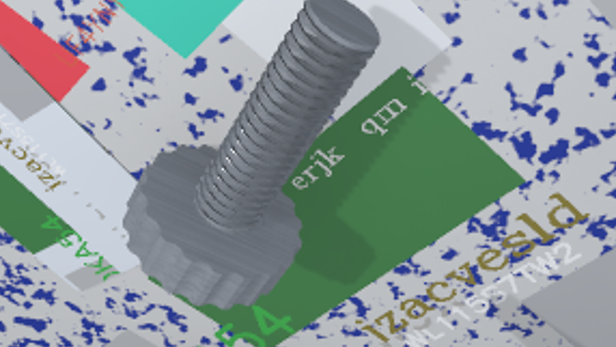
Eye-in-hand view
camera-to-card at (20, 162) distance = 24 cm
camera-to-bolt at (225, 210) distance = 20 cm
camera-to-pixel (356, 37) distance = 17 cm
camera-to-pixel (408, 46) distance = 20 cm
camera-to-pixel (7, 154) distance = 24 cm
